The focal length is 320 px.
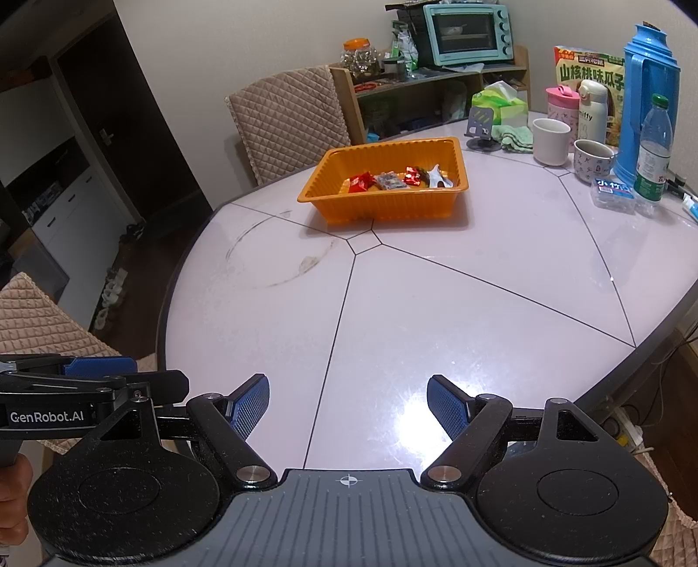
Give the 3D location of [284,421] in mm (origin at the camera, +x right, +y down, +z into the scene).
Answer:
(-72, 135, 345)

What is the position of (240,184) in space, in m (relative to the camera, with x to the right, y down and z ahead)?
(-0.552, -0.600, 1.533)

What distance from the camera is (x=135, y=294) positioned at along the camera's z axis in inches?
78.15

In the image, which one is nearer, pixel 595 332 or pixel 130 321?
pixel 595 332

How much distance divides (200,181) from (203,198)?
1.356 metres

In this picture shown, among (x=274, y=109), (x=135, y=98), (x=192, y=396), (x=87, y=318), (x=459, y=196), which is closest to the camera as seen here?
(x=192, y=396)

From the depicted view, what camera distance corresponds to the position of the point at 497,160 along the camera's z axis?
0.594 m

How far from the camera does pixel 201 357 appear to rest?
438mm

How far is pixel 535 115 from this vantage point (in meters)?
0.740

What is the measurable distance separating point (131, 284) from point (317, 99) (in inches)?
75.89

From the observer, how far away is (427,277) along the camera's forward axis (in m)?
0.431

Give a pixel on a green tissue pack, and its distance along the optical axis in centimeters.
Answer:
(501, 107), 62.8 centimeters

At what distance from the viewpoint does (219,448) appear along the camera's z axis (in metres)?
0.065

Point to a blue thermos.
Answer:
(645, 102)

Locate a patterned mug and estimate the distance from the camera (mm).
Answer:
[592,161], 436 mm

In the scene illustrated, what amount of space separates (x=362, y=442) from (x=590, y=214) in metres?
0.507

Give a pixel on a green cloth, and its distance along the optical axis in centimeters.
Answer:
(516, 137), 58.9 centimeters

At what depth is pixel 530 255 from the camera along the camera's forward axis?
411 millimetres

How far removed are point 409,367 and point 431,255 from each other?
180 mm

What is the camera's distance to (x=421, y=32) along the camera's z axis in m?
1.001

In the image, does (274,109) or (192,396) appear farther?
(274,109)

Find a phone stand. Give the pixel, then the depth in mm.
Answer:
(480, 127), 605 mm

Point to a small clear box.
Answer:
(613, 196)
